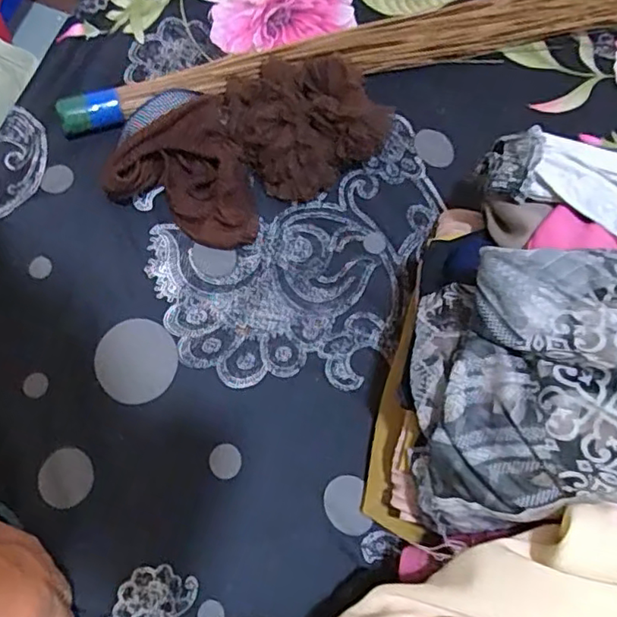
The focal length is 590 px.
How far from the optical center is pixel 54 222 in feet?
1.810

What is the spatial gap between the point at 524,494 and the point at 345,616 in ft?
0.462

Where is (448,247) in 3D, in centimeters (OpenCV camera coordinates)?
(10.7, -4.9, 47.0)

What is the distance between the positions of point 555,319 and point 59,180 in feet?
1.528

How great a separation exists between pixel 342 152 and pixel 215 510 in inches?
13.54

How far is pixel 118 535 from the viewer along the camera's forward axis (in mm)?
460

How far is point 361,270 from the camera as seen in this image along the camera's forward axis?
57.4 centimetres

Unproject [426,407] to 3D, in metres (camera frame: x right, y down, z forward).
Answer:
(0.074, 0.063, 0.394)

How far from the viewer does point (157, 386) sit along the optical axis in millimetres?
506

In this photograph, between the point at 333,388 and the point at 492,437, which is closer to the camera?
the point at 492,437

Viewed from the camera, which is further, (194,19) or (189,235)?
(194,19)

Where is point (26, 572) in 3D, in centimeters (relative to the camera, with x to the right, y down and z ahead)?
(-18.6, 17.3, 37.7)

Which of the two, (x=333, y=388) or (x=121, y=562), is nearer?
(x=121, y=562)

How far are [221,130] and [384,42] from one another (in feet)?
0.710

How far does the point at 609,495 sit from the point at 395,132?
42.0 cm

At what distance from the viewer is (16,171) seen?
1.888 ft

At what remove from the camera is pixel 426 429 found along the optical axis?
15.67 inches

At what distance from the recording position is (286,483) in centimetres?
49.2

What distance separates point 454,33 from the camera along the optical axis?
66.5 centimetres

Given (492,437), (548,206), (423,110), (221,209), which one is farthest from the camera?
(423,110)

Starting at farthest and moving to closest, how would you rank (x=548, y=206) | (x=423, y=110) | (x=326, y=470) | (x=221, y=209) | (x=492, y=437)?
(x=423, y=110)
(x=221, y=209)
(x=326, y=470)
(x=548, y=206)
(x=492, y=437)

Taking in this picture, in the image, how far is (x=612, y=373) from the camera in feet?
1.066

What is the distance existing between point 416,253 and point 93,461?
1.165 feet
